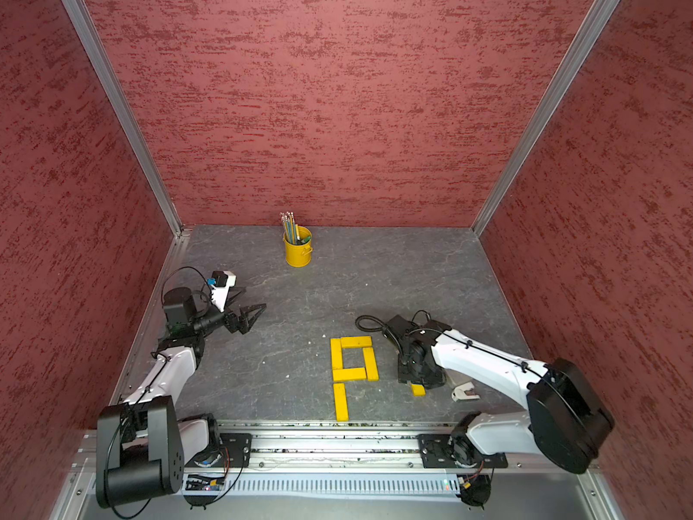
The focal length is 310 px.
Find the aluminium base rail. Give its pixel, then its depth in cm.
(372, 454), 76.5 cm
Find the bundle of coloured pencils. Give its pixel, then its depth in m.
(289, 228), 1.039 m
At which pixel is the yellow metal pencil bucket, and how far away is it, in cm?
(297, 255), 105.9 cm
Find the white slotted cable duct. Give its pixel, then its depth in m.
(189, 482), 0.737 m
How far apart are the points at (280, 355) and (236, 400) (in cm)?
16.5
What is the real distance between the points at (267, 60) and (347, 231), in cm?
64.3
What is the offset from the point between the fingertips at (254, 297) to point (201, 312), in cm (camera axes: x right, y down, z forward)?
-10.8, 2.4, -9.1
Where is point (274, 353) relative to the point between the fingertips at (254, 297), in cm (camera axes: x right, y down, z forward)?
4.2, 17.4, 8.7
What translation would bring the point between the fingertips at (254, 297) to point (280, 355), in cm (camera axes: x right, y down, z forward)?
5.7, 17.9, 8.7
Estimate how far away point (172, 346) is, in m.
0.63
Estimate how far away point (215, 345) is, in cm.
92.4
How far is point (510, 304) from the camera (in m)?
1.07
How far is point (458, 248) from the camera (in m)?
1.18
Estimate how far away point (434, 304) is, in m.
1.02
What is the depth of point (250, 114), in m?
0.91
